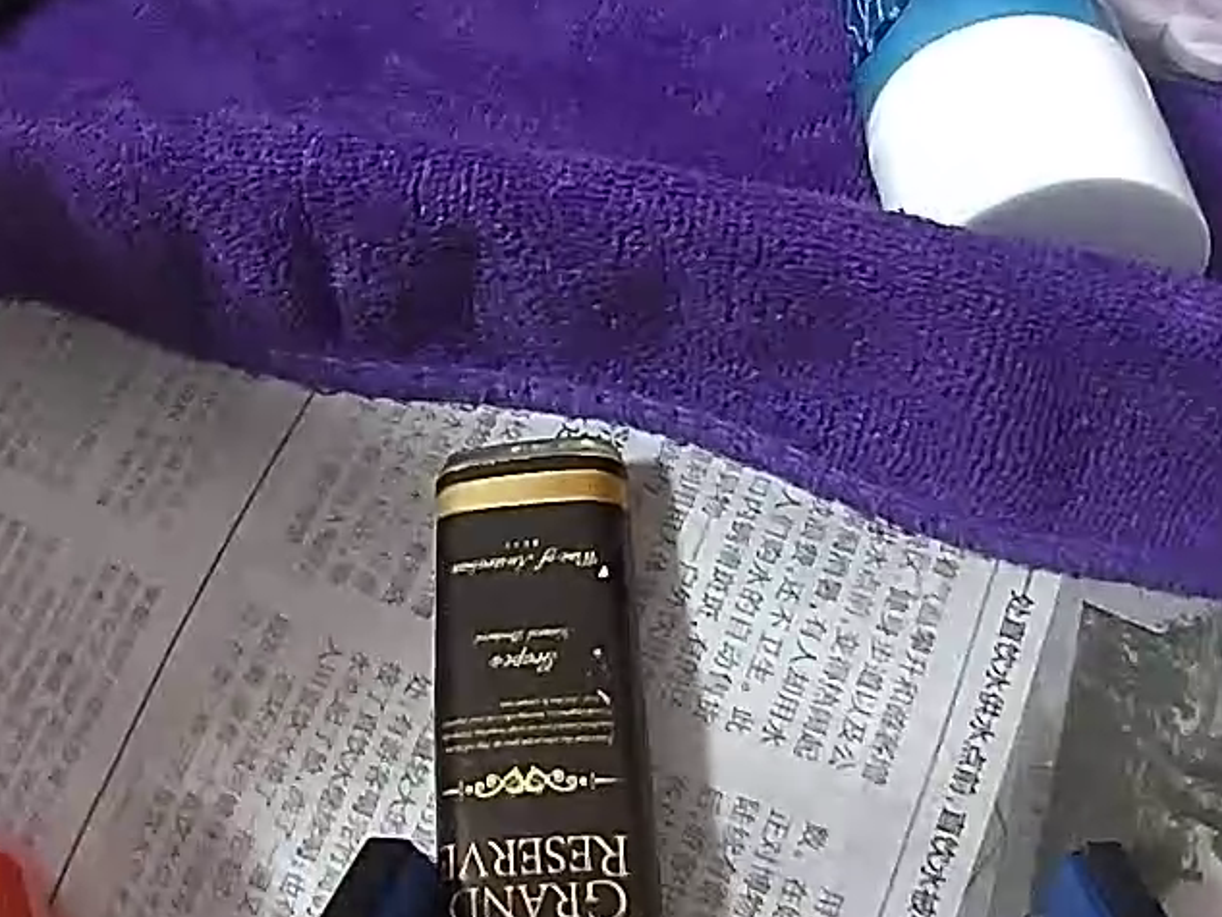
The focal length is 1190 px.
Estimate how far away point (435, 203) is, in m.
0.117
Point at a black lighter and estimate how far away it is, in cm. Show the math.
Pixel: (549, 794)
Edges: (436, 811), (651, 794)
Size in pixels = √((651 − 436)² + (811 − 794)²) = 216 px
True size ≈ 2.2 cm
Depth = focal length × true size ÷ size in pixels = 1190 × 2.2 ÷ 216 = 12.1 cm
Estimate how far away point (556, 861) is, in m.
0.114
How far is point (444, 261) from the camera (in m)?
0.124
